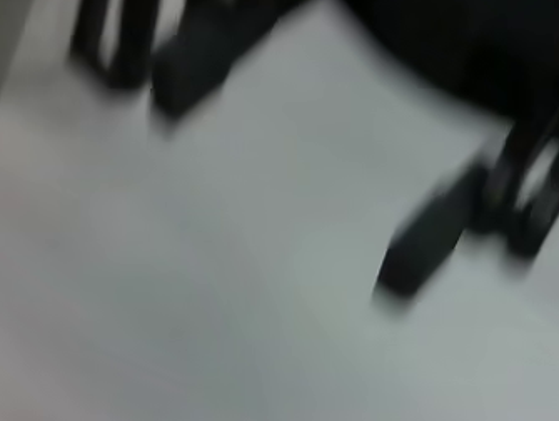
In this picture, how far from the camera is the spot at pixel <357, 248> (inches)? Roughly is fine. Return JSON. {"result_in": 21}
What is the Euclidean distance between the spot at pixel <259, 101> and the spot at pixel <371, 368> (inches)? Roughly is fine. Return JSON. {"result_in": 8}
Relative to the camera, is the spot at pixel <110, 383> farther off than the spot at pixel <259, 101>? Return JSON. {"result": false}
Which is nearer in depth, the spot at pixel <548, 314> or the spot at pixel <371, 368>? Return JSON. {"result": "spot at pixel <371, 368>"}
